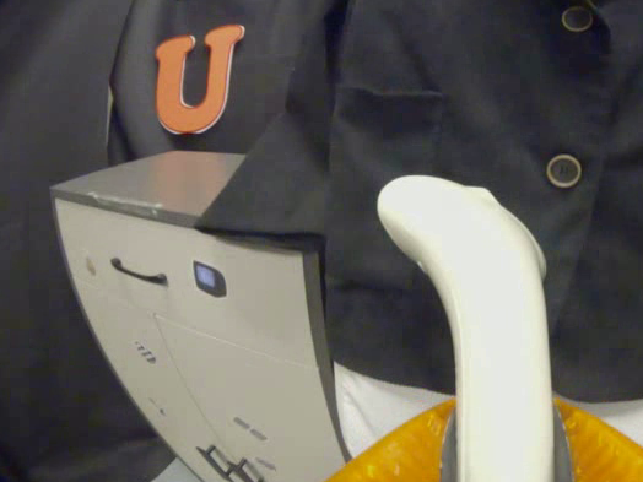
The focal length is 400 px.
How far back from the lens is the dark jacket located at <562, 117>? The distance between the lens and the dark jacket located at <562, 117> is 200 mm.
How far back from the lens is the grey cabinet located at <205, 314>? The distance between the lens and the grey cabinet located at <205, 314> is 441 mm.
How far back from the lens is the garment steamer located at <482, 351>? The distance between the lens and the garment steamer located at <482, 351> is 105 mm.
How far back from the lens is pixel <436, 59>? The distance between the lens and pixel <436, 59> is 233 mm.
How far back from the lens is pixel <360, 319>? The distance between the lens and pixel <360, 319> is 294 mm.
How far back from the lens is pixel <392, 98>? The distance between the lens and pixel <392, 98> is 252 mm.
